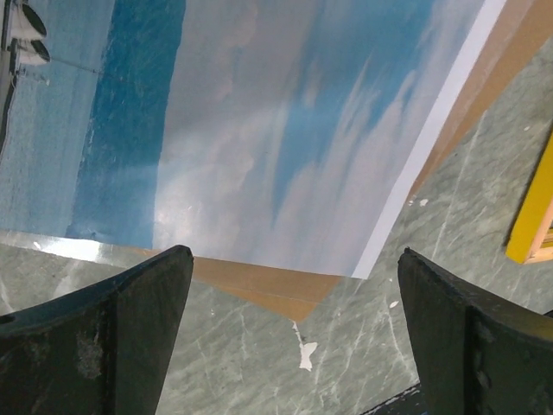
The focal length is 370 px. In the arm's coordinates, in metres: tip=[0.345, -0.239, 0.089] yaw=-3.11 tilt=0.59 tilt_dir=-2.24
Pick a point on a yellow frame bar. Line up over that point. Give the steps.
Yellow frame bar: pixel (539, 242)
Going straight down, the gripper lands at: (247, 189)
Gap right in the image ≈ 0.243 m
Gap up in the image ≈ -0.078 m
Image right, in the arm's axes = (cos(yaw), sin(yaw)) = (cos(-3.11), sin(-3.11)) = (-1.000, -0.032)
Image up, in the arm's axes = (-sin(yaw), cos(yaw)) = (0.032, -1.000)
Move = gap right × image right + gap up × image up = 0.243 × (-1.000, -0.032) + (-0.078) × (0.032, -1.000) = (-0.245, 0.070) m
New position = tip + move = (0.345, -0.239) + (-0.245, 0.070) = (0.100, -0.169) m
Distance to move = √((-0.245)² + 0.070²) = 0.255 m
Lined up before the move (within 0.02 m)? 0.255 ≥ 0.02, so no
